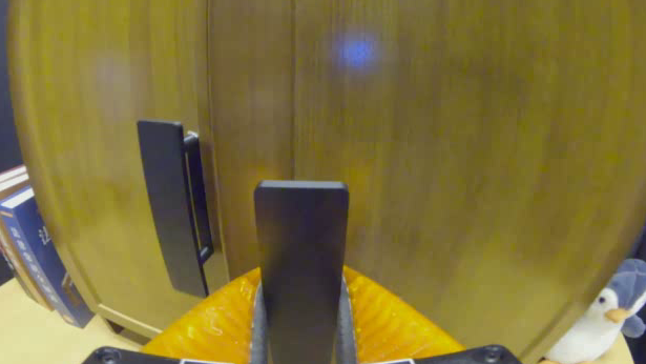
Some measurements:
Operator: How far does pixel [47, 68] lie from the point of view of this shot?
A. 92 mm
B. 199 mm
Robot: B
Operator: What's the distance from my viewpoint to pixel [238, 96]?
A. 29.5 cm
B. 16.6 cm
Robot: B
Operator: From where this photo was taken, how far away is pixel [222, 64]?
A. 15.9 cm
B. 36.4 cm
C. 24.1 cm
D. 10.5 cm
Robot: A
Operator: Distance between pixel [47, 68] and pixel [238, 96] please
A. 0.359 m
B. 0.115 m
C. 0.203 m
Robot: C
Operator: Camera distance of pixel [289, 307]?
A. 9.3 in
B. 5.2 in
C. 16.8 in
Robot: B
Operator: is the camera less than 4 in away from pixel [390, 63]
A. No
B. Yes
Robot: A
